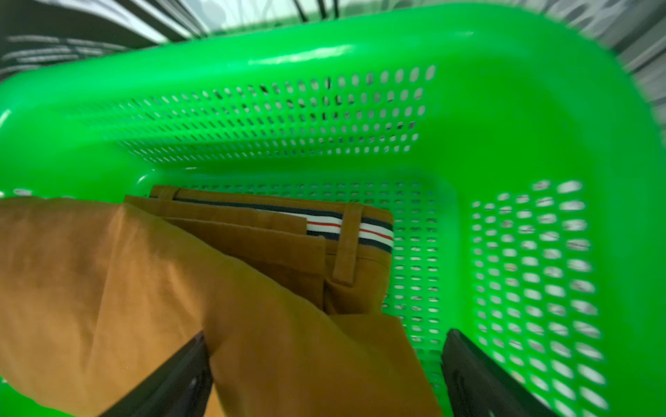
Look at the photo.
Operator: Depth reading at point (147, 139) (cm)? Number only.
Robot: 18.3
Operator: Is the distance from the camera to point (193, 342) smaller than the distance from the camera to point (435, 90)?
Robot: Yes.
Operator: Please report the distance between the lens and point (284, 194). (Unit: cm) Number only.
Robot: 20.5
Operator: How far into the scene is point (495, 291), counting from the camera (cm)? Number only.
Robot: 14.1
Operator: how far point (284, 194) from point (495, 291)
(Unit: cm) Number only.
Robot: 16.4
